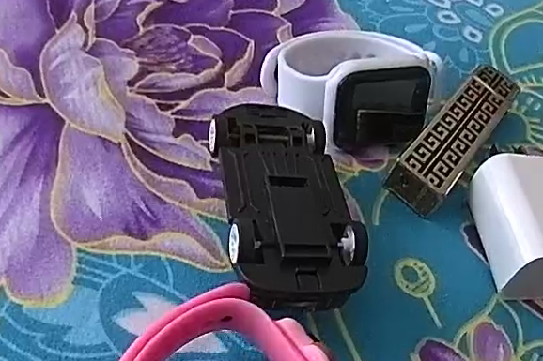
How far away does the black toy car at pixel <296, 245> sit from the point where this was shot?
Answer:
145 millimeters
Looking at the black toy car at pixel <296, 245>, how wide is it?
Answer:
33 millimeters
